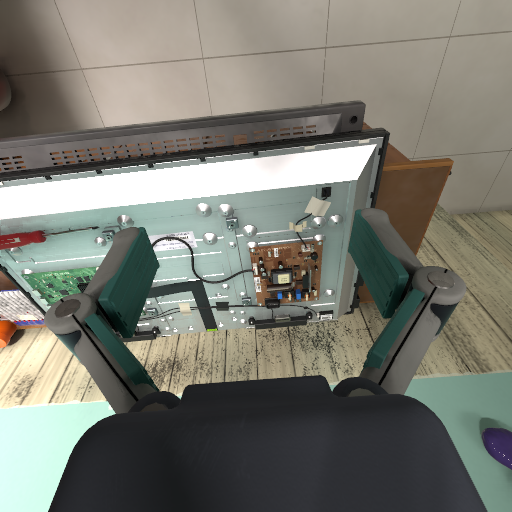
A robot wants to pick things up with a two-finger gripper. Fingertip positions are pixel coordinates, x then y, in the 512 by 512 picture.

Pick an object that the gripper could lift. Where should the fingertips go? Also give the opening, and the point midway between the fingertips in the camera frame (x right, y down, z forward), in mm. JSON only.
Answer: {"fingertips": [[276, 328], [281, 307]], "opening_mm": 80, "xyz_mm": [54, 148, 658]}

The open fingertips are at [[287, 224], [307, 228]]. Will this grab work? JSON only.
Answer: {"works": true}

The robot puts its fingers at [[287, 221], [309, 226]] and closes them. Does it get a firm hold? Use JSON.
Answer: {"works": true}

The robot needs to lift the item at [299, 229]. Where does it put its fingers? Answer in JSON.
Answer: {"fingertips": [[287, 224], [308, 226]]}

